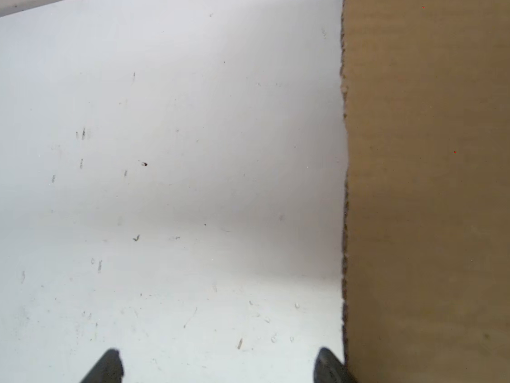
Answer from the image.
To be level with the box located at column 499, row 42, the gripper must still advance 5.4 cm.
In the plane normal to the approach direction, the tool must move to align with the box by 10.1 cm to the right and 8.2 cm up.
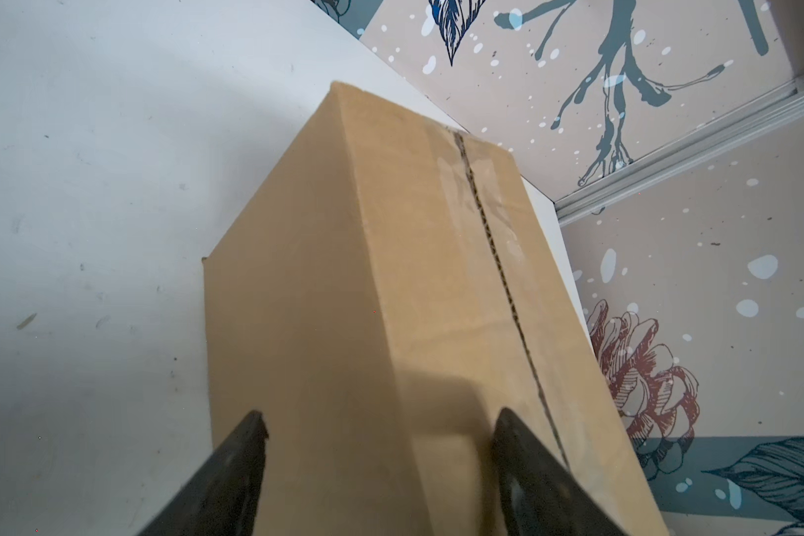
To be level with the box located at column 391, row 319, the gripper must still advance 1.0 cm.
In the plane normal to the approach direction, the tool must move to align with the box by 0.5 cm to the right and 2.7 cm up.
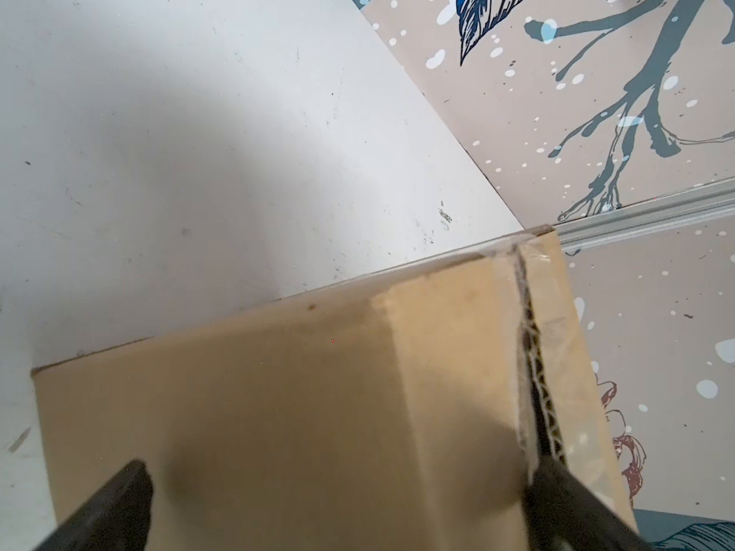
In the plane normal to the approach direction, the tool must move to align with the box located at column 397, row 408 by 1.0 cm to the right and 4.0 cm up.
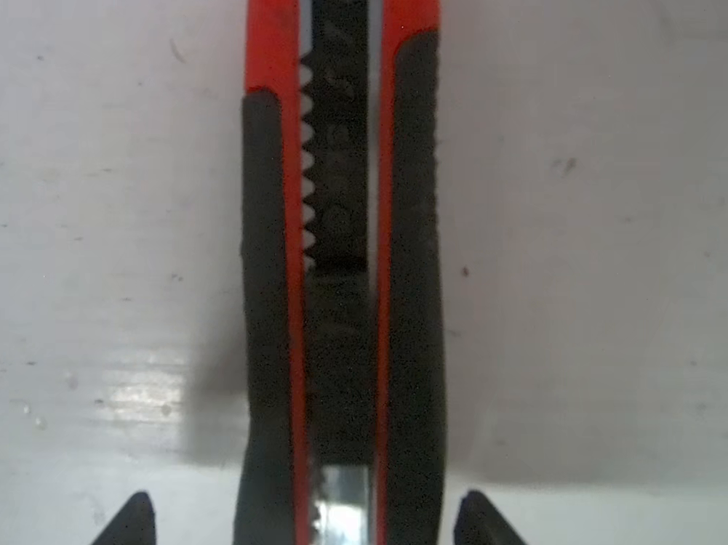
In the plane normal to the approach direction, the tool must move to align with the red-and-black utility knife located at column 337, row 514 by 0.6 cm to the right and 0.2 cm up.
